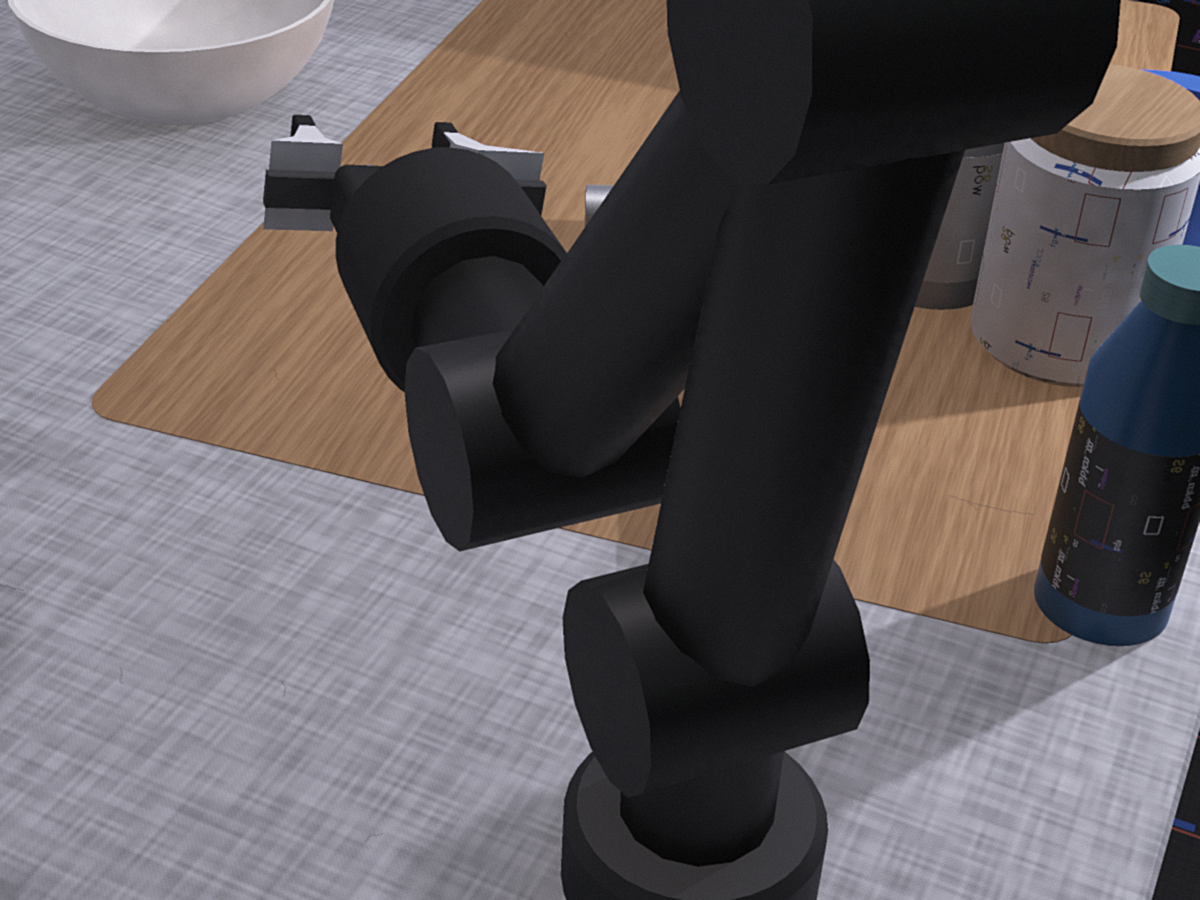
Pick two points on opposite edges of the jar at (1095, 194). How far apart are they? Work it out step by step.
Physical size ≈ 14.0 cm
Edges: (1057, 384), (1121, 66)
Apparent size = √((1121 - 1057)² + (384 - 66)²) = 324 px
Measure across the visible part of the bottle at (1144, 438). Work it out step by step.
Physical size ≈ 15.2 cm
Edges: (1094, 642), (1192, 246)
Apparent size = √((1192 - 1094)² + (642 - 246)²) = 408 px
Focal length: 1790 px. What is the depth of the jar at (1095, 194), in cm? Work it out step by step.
Distance = focal length × physical size / apparent size = 1790 × 14.0 / 324 = 77.3 cm
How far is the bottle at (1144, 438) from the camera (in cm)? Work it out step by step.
Distance = focal length × physical size / apparent size = 1790 × 15.2 / 408 = 66.7 cm
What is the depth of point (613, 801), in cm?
54.7
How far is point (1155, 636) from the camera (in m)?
0.67
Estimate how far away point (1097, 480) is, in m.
0.63
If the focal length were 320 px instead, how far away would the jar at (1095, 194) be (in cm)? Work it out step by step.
Distance = focal length × physical size / apparent size = 320 × 14.0 / 324 = 13.8 cm
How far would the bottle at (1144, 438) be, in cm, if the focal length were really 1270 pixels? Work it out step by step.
Distance = focal length × physical size / apparent size = 1270 × 15.2 / 408 = 47.3 cm
